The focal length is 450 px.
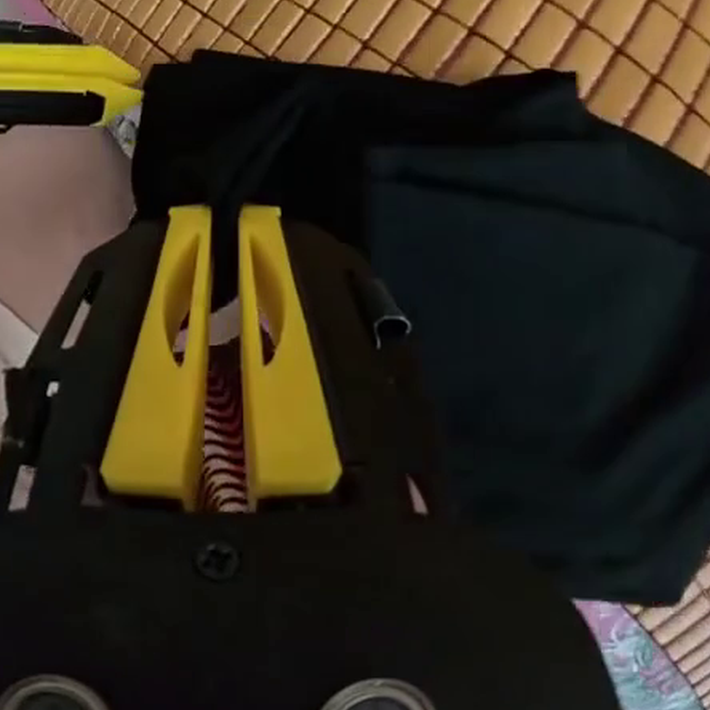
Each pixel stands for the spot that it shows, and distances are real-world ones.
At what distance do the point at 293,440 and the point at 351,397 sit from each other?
0.01 meters

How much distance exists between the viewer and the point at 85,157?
330 mm

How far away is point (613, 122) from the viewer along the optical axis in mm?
218

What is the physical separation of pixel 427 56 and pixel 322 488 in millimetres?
263

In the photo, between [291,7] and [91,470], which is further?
[291,7]

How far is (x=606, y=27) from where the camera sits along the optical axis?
0.20 metres

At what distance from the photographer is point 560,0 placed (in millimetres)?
204

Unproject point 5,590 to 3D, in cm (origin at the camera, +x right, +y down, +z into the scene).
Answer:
(-3.8, 3.3, 4.2)

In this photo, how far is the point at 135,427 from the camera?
65mm

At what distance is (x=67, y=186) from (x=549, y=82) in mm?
384

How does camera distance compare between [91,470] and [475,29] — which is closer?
[91,470]

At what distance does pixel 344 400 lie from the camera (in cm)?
7.8

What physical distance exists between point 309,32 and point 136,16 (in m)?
0.18

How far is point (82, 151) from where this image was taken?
328 mm

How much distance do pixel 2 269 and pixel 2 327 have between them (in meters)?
0.05

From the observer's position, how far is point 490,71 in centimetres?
22.9

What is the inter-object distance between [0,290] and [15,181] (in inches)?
4.22

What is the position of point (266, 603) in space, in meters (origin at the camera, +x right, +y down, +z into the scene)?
(-0.009, 0.030, 0.051)

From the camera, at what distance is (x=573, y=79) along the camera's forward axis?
207 millimetres

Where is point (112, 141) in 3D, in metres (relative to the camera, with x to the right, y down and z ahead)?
(-0.226, -0.196, 0.346)
